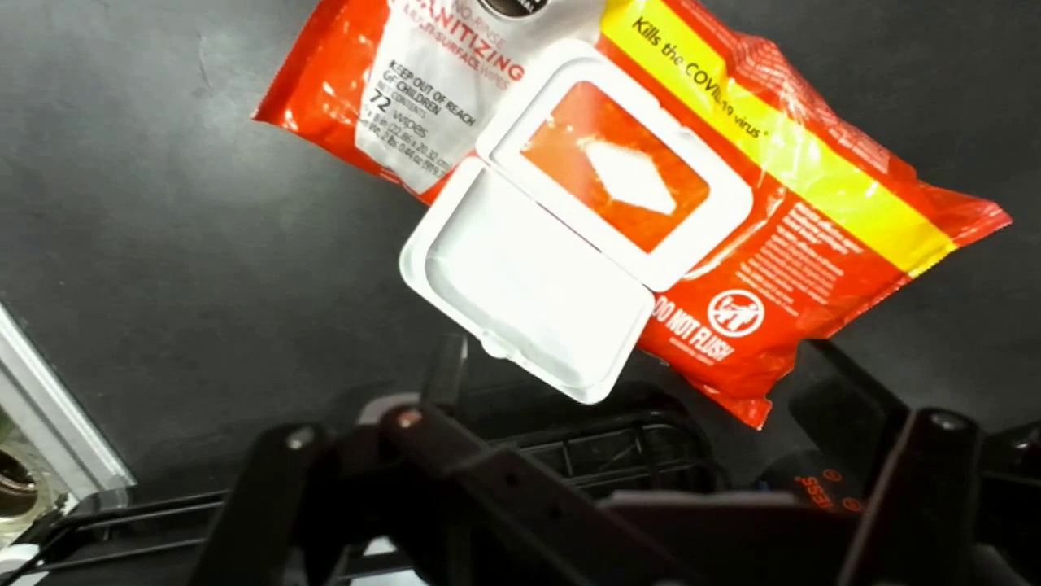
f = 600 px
To put the white lid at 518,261 at the white wipe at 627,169, which way in the frame must it move? Answer with up or down.
Up
To get the white wipe over to the orange-red wet wipes packet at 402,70, would it have to go right or left in the image?
Left
Is the white lid too wide for gripper fingers that max out at 7.7 centimetres? True or false?
True
Hey, how would you shift the white lid at 518,261 so it ends up where the orange-red wet wipes packet at 402,70 is? Use the camera's left/right, up/down and forward/back. Roughly is fine.
Left 4 centimetres, up 7 centimetres, back 2 centimetres
